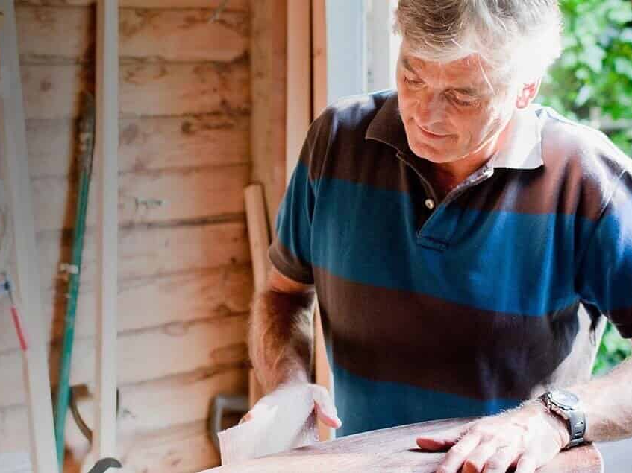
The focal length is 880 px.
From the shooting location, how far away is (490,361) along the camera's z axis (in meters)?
1.22

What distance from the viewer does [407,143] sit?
1.25 meters

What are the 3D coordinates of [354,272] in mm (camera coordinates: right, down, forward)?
(53, 52, 1271)

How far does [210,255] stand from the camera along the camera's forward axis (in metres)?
2.16

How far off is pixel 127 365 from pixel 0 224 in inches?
19.9

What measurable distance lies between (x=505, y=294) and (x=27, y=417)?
1174 millimetres

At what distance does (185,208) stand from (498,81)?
1154mm

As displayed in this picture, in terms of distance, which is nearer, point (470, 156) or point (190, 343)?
point (470, 156)

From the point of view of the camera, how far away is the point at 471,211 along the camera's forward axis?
119 cm

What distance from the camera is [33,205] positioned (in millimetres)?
1866

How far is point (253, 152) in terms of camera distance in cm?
218

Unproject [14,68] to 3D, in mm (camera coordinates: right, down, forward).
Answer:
(-605, -338, 1723)

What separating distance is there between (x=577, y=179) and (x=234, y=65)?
114 centimetres

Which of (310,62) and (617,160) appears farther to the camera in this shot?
(310,62)

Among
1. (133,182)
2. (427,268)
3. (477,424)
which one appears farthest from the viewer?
(133,182)

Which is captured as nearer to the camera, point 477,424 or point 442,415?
point 477,424

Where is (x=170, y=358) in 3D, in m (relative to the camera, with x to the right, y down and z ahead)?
(-0.36, 0.30, 2.15)

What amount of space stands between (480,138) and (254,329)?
0.47 meters

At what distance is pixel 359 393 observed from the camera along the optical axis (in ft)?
4.32

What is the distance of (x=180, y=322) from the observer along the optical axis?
2150 mm

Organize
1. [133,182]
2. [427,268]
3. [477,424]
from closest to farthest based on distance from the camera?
[477,424]
[427,268]
[133,182]

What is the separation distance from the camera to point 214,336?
2.22 metres

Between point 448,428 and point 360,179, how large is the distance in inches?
15.2
